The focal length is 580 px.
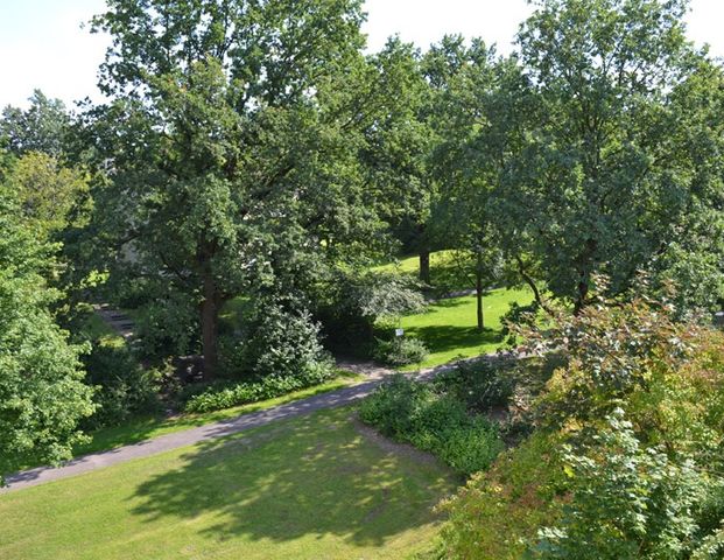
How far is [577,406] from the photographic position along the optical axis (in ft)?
29.0

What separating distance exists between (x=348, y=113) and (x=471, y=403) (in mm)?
11923

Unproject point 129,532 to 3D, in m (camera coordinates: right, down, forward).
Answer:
(-4.92, 5.35, 12.21)

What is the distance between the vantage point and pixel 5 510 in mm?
13422

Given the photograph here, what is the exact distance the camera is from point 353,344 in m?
26.1

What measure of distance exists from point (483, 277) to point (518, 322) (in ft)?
35.3

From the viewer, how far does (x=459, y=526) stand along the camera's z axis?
24.5 feet

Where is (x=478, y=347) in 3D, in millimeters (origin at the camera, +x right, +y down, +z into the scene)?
(5270, 3031, 26047)

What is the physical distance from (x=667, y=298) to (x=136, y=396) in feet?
53.4

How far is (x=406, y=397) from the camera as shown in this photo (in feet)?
56.7

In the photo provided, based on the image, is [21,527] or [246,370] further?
[246,370]

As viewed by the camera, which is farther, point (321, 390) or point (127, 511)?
point (321, 390)

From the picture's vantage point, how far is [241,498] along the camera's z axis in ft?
43.9

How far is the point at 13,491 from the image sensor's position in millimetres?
14336

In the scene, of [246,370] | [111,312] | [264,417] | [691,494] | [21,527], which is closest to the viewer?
[691,494]

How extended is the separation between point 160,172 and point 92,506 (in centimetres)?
1085

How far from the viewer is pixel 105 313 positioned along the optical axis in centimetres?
3272

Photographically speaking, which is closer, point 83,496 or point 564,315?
point 564,315

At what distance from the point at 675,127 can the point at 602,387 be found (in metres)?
11.1

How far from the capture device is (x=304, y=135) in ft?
66.1

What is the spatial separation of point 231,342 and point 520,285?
40.1 ft

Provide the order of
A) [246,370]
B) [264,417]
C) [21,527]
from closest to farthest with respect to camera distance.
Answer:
1. [21,527]
2. [264,417]
3. [246,370]

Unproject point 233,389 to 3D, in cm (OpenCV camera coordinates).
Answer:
(-467, 397, 2097)
